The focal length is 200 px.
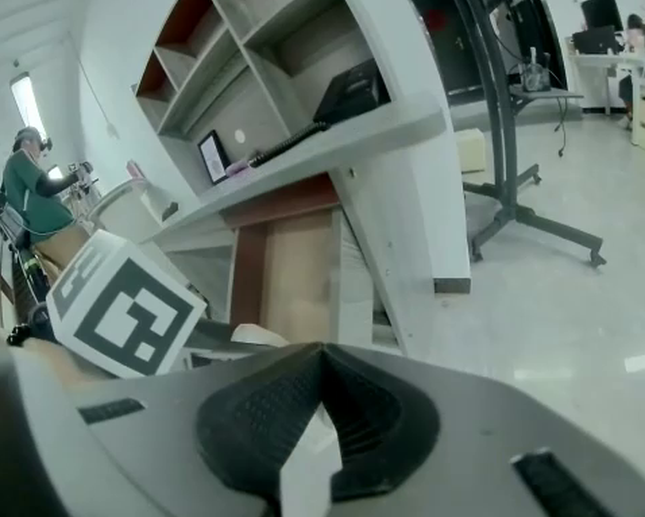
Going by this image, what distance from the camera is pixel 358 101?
26.6 centimetres

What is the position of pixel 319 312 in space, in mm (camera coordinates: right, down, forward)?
(-4, 71, 265)

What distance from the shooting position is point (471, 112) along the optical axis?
1.854m

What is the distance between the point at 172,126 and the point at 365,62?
2.644 ft

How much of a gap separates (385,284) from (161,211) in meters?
1.983

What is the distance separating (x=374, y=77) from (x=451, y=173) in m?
0.337

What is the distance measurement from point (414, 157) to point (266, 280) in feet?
1.574

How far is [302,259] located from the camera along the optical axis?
0.297 metres

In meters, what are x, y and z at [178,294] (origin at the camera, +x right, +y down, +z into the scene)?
(-0.091, 0.025, 0.113)

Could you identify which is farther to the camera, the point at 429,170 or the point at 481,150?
the point at 481,150

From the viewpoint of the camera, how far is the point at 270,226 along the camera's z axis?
1.148 ft

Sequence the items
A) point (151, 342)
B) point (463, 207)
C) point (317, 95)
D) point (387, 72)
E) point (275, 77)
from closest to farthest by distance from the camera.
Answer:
point (151, 342) → point (387, 72) → point (275, 77) → point (317, 95) → point (463, 207)

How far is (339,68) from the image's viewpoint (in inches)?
14.57

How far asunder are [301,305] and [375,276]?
0.376ft

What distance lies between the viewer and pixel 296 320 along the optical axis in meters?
0.286

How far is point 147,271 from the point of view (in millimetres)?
97

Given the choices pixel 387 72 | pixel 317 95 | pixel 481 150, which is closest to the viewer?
pixel 387 72

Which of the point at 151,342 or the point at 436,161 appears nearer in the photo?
the point at 151,342

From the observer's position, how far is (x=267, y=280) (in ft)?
1.101

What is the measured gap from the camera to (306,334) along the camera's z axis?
26.9 cm

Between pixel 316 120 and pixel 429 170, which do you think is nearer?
pixel 316 120

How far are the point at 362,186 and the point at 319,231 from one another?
0.107 meters

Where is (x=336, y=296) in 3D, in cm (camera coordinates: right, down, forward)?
(1.3, 3.5, 18.8)
